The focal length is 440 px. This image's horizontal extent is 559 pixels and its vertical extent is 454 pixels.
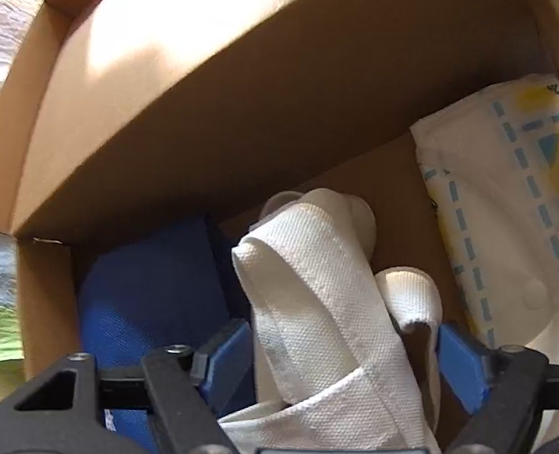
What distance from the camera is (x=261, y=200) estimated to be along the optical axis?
259 mm

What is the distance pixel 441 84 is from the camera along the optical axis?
19.0 centimetres

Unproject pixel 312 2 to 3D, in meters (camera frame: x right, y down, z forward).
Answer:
(0.010, -0.079, 0.145)

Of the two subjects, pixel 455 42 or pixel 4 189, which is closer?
pixel 455 42

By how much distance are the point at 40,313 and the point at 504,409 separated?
259 mm

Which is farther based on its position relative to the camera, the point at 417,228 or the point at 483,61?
the point at 417,228

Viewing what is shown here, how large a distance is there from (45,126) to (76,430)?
0.874ft

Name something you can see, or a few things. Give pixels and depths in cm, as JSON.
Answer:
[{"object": "white bag", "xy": [534, 206], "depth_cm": 16.3}]

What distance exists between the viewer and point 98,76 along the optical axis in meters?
0.238

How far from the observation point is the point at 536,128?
0.551ft

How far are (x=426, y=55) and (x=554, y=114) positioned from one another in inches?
2.48

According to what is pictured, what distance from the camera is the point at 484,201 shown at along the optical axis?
17.7cm

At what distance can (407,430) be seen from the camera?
0.399 ft

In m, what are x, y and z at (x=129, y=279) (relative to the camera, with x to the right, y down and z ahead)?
(-0.080, 0.027, 0.230)

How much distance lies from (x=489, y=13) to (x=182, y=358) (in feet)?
0.536

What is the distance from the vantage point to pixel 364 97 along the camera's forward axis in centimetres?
19.4

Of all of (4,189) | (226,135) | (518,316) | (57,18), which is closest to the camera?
(518,316)

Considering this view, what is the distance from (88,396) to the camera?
7.4 cm
